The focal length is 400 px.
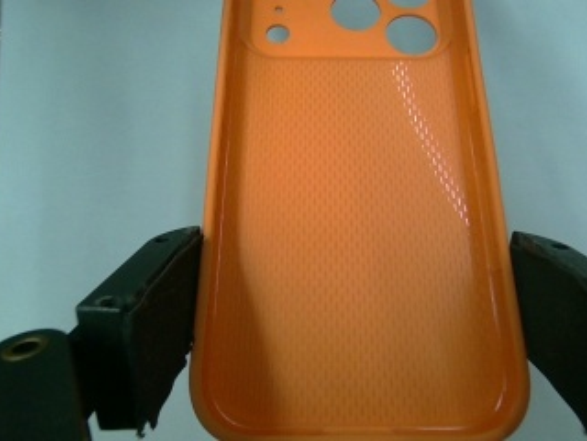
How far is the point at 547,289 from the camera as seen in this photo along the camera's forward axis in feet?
0.239

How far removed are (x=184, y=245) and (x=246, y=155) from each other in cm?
3.0

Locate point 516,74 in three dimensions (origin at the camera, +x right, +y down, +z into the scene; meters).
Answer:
(0.118, -0.077, 0.204)

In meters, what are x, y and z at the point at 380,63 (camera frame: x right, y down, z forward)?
(0.024, -0.043, 0.108)

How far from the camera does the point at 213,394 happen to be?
0.269 ft

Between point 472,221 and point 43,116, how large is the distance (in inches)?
8.16

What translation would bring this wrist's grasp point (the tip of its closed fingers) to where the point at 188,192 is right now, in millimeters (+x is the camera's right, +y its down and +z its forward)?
(-63, -20, 74)

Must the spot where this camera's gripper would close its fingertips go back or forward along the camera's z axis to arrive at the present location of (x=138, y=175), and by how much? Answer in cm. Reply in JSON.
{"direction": "forward", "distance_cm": 7.8}

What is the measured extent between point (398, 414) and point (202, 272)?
1.96 inches

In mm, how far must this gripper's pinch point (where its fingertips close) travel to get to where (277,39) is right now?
62

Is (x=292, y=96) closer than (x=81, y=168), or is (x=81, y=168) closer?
(x=292, y=96)

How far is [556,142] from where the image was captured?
18.9 cm

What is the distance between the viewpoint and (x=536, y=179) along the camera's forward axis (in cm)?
18.2

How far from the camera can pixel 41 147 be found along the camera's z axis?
0.647 feet

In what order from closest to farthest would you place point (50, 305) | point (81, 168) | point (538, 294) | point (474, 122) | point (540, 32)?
point (538, 294), point (474, 122), point (50, 305), point (81, 168), point (540, 32)

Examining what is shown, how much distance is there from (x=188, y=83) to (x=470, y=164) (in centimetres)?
15.9

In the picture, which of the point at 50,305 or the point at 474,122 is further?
the point at 50,305

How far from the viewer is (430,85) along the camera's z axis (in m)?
0.103

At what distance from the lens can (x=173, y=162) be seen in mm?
192

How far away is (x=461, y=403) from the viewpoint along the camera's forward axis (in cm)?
7.9

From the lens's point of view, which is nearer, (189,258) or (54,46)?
(189,258)

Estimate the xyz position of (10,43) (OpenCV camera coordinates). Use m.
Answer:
(-0.152, -0.095, 0.221)

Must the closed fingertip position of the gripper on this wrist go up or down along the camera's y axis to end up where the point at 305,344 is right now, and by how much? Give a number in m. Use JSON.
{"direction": "down", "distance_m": 0.020}

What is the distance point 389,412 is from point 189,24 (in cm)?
21.7

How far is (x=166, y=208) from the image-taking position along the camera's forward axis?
183 mm

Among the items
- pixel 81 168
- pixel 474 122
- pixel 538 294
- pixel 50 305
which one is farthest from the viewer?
pixel 81 168
